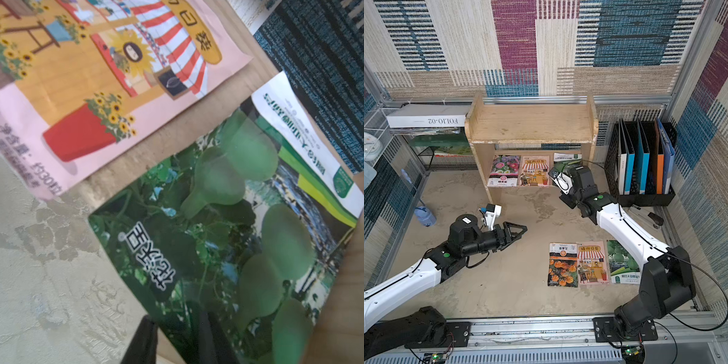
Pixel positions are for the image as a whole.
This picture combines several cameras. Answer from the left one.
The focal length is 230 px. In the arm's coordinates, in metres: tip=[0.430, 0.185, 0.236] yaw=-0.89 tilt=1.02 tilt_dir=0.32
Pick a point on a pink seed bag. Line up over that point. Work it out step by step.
Pink seed bag: at (102, 80)
Going straight down, the gripper lands at: (180, 328)
Gap right in the picture ~ -0.048 m
Gap up in the picture ~ 0.099 m
Picture right, in the arm's axes = (cos(yaw), sin(yaw)) = (cos(-0.89), sin(-0.89)) = (0.629, -0.777)
Picture up, in the arm's axes = (-sin(yaw), cos(yaw)) = (0.777, 0.629)
Move = gap right * picture right + gap up * picture up = -0.048 * (0.629, -0.777) + 0.099 * (0.777, 0.629) = (0.047, 0.100) m
New position = tip + move = (0.430, 0.185) + (0.047, 0.100) = (0.477, 0.285) m
Length of the move = sqrt(0.047**2 + 0.100**2) = 0.110 m
Lined up already (within 0.02 m)? 0.110 >= 0.02, so no
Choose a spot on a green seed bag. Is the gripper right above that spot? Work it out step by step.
Green seed bag: at (228, 224)
Going straight down, the gripper lands at: (180, 328)
Gap right in the picture ~ 0.027 m
Gap up in the picture ~ 0.045 m
Picture right, in the arm's axes = (cos(yaw), sin(yaw)) = (cos(-0.89), sin(-0.89)) = (0.629, -0.777)
Picture up, in the arm's axes = (-sin(yaw), cos(yaw)) = (0.777, 0.629)
Move = gap right * picture right + gap up * picture up = 0.027 * (0.629, -0.777) + 0.045 * (0.777, 0.629) = (0.052, 0.007) m
New position = tip + move = (0.430, 0.185) + (0.052, 0.007) = (0.482, 0.192) m
Length of the move = sqrt(0.052**2 + 0.007**2) = 0.052 m
Lined up (within 0.02 m)? 0.052 >= 0.02, so no
